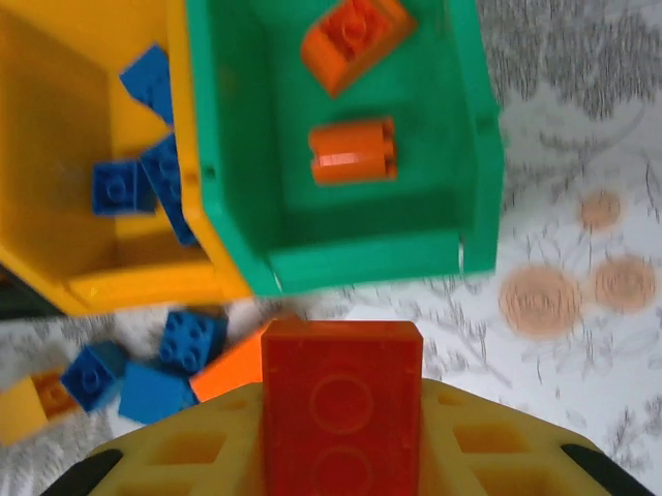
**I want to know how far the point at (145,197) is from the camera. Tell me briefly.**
Roughly 24.6 centimetres from the viewpoint.

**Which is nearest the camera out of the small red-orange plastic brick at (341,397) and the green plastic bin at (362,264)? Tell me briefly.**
The small red-orange plastic brick is nearer.

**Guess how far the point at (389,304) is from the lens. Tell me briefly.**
Around 22.9 centimetres.

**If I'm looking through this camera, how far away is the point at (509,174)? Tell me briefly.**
The depth is 21.7 centimetres.

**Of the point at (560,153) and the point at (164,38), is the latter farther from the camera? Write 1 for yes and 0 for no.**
1

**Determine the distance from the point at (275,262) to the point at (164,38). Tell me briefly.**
About 16.4 centimetres, straight-line.

